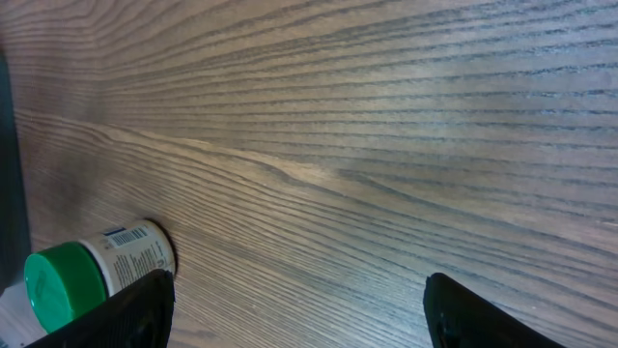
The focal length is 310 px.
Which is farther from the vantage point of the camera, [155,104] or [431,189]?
[155,104]

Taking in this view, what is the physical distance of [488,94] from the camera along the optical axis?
14.6 centimetres

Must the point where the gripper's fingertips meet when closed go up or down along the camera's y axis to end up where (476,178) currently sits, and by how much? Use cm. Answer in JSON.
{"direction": "up", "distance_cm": 3.2}

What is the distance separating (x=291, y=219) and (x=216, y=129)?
0.284 feet

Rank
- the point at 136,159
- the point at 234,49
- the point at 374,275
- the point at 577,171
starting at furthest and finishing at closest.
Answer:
the point at 136,159 > the point at 234,49 > the point at 374,275 > the point at 577,171

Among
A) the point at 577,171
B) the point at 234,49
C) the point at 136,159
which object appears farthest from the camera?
the point at 136,159

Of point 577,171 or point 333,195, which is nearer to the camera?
point 577,171

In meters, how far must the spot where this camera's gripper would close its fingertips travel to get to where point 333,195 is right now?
0.102

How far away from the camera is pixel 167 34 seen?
0.239 metres

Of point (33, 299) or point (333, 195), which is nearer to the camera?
point (333, 195)

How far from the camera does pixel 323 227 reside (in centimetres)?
20.0

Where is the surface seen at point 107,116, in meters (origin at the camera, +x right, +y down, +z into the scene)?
(-0.188, -0.053, 0.293)

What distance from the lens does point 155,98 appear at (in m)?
0.257

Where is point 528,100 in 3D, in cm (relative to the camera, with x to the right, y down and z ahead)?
(10.0, -3.3, 13.9)

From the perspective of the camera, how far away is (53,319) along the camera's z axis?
21.8 centimetres

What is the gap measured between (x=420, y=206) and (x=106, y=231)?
0.237 meters

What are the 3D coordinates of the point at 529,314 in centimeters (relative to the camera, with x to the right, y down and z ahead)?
(10.9, 6.9, 15.2)

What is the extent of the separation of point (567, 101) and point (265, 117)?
0.520ft

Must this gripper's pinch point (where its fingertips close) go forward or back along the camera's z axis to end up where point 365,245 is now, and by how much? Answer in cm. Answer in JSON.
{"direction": "forward", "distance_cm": 9.3}

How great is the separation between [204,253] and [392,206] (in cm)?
16.4

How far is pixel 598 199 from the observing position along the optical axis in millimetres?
133

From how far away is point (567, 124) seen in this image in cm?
13.4

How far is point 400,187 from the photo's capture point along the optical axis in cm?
17.3

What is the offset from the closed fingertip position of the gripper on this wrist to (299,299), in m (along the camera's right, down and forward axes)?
(-0.004, 0.053, 0.123)

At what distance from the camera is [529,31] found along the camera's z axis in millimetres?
135

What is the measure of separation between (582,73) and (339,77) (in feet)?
0.359

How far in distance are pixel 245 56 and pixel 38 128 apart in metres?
0.315
